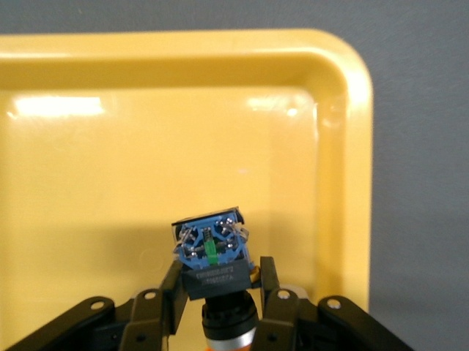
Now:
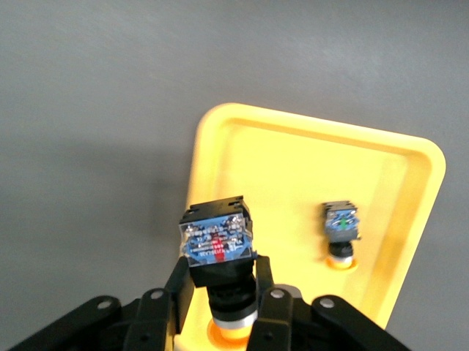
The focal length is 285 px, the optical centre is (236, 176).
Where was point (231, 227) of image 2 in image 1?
moved
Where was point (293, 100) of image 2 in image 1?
[91, 34]
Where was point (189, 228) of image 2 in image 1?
moved
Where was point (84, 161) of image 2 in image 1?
out of view
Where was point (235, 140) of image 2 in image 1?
[12, 118]
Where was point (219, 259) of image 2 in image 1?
moved
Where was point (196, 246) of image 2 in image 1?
moved
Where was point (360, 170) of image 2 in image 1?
[234, 129]
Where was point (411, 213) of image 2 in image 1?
[340, 184]
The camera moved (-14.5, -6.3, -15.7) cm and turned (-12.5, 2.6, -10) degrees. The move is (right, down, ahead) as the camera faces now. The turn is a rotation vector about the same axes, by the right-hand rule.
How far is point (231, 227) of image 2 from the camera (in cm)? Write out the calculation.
In image 1: it moved, so can't triangulate
Estimated depth ≈ 14.5 cm
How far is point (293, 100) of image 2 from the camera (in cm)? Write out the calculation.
In image 1: (91, 34)
Lens distortion: small
Corrected for the turn = (91, 34) rotated by (12.5, -2.6, 10) degrees = (87, -90)
Parallax in x = 87 − 293 = -206 px
Pixels from centre = 87 − 236 = -149 px
Depth = (focal length × move right − pixels from centre × move ahead) / parallax = (285 × (-14.5) − (-149) × (-15.7)) / (-206) = (-4132.5 − 2339.3) / (-206) = -6471.8 / (-206) = 31.4 cm
